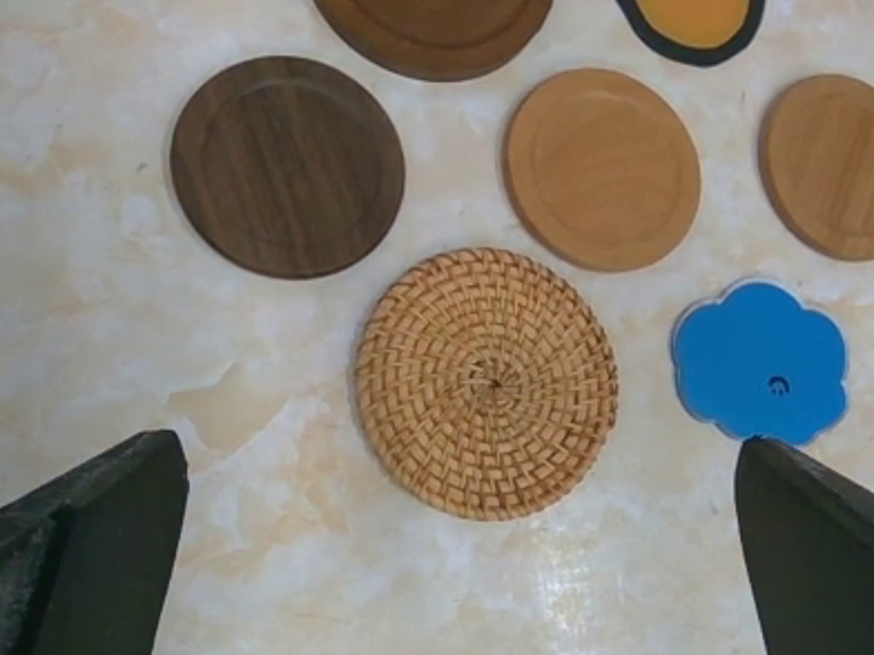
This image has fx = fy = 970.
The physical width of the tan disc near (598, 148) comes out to 8.9 cm.
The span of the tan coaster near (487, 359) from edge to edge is 10.5 cm.
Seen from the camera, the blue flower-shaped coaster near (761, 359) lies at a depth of 41.9 cm.
